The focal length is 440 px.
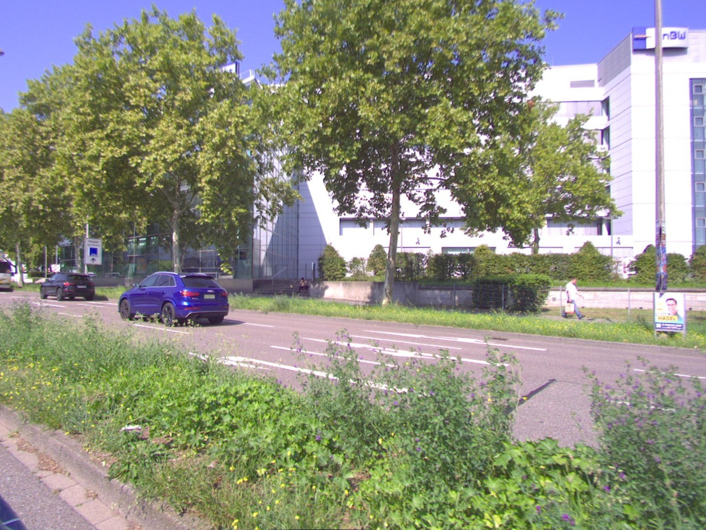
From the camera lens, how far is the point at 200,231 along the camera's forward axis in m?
29.6

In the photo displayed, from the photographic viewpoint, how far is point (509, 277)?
22.9m

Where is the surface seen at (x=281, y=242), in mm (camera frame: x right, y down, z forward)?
(-7810, -2345, 47659)

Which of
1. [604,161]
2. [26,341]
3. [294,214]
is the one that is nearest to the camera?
[26,341]

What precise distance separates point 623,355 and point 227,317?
9.20 meters

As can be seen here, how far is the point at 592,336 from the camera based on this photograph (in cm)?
1124

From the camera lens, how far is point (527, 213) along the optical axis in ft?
52.9

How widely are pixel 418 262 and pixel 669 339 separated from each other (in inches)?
683

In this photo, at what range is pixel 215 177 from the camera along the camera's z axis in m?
20.4

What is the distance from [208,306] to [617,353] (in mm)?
9887

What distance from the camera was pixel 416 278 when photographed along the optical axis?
27714mm

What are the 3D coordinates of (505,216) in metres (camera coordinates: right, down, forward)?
(5.59, -1.75, 16.70)

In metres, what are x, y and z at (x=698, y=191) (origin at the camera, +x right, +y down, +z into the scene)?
(38.76, -8.01, 52.27)

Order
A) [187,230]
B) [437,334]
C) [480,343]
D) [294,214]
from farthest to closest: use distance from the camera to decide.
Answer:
[294,214] → [187,230] → [437,334] → [480,343]

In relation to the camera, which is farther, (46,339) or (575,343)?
(575,343)

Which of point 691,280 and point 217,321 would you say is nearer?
point 217,321

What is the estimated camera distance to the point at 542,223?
16.8 meters

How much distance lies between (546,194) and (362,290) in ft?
50.2

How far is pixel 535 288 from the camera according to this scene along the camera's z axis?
2189cm

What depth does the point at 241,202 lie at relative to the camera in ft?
75.9

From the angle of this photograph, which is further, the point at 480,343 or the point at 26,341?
the point at 480,343

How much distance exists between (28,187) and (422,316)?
3213 cm

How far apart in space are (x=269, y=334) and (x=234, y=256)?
1409cm
